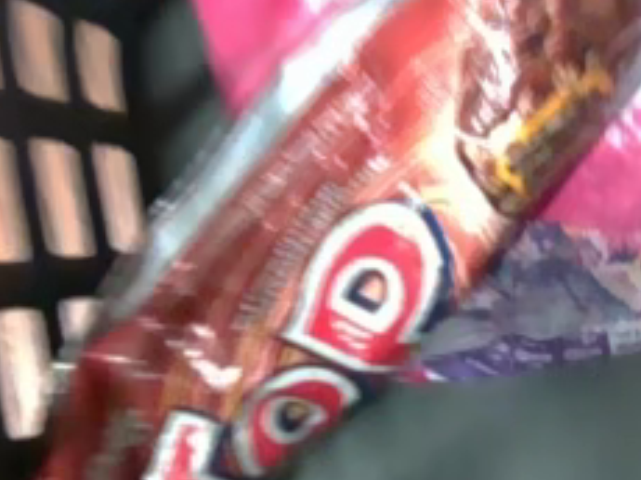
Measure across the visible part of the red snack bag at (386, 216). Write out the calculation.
Actual size ≈ 5.3 cm
Edge pixels: (255, 104), (467, 286)
Size in pixels = √((467 - 255)² + (286 - 104)²) = 279 px
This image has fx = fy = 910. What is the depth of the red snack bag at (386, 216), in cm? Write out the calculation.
Depth = focal length · actual size / size in pixels = 910 · 5.3 / 279 = 17.3 cm
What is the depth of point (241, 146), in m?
0.17
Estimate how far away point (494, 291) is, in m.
0.17
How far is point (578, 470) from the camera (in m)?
0.22
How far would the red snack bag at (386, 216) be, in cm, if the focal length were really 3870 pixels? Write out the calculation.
Depth = focal length · actual size / size in pixels = 3870 · 5.3 / 279 = 73.5 cm
